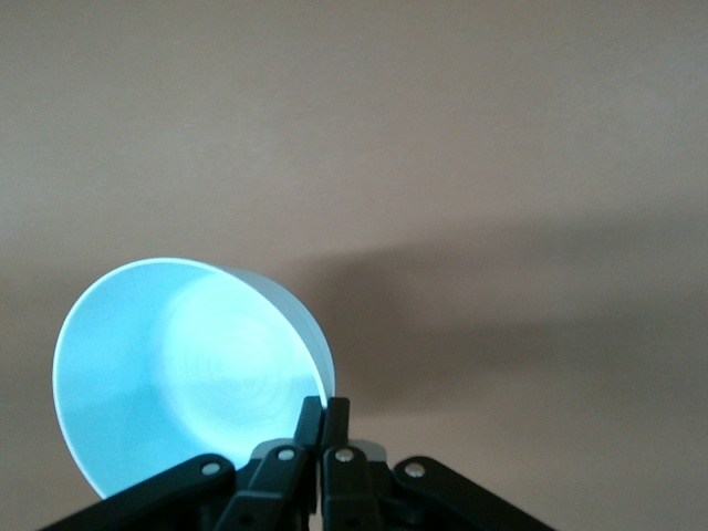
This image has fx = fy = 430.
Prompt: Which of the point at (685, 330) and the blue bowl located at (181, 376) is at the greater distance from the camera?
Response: the point at (685, 330)

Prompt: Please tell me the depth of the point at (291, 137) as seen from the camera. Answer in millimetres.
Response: 288 millimetres

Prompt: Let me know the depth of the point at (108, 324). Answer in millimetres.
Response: 174 millimetres

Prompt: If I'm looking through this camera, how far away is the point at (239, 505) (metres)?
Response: 0.089 metres

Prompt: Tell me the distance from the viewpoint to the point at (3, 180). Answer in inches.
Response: 12.4 inches

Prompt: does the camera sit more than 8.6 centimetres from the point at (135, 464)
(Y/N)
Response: Y

